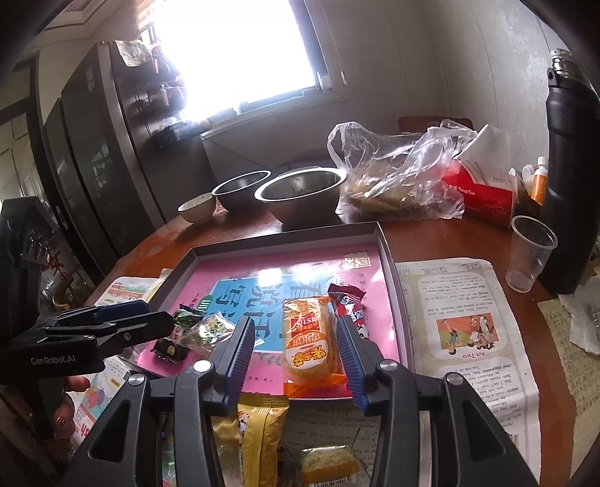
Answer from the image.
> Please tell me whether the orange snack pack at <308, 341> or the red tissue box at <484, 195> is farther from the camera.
the red tissue box
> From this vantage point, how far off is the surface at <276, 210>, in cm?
38.7 centimetres
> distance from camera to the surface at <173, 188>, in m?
1.015 metres
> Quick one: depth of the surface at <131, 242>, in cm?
100.1 centimetres
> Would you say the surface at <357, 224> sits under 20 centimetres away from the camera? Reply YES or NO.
NO
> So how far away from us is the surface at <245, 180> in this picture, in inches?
24.9 inches
